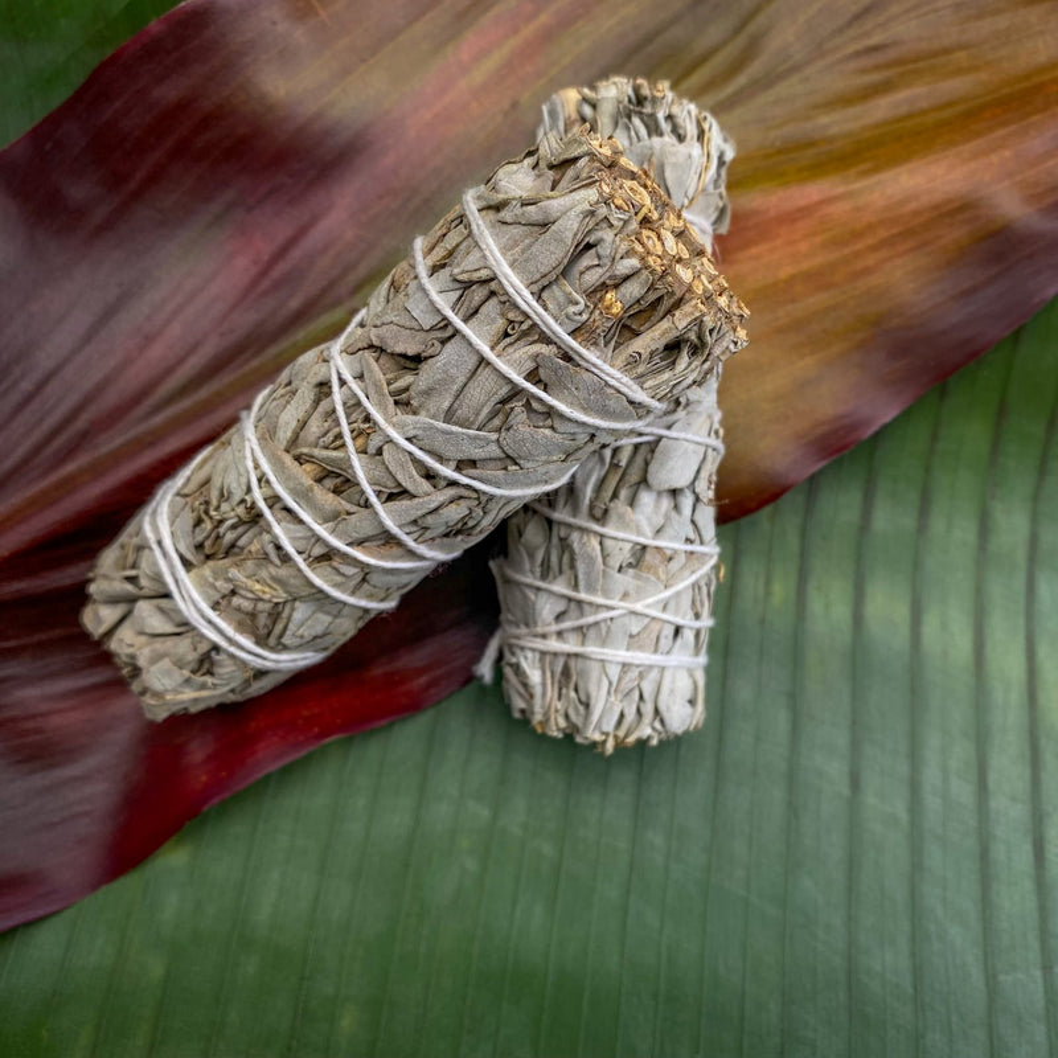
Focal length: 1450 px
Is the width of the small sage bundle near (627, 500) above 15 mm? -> yes
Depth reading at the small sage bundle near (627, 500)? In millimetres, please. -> 226 mm
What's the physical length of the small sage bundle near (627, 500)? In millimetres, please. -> 103 mm
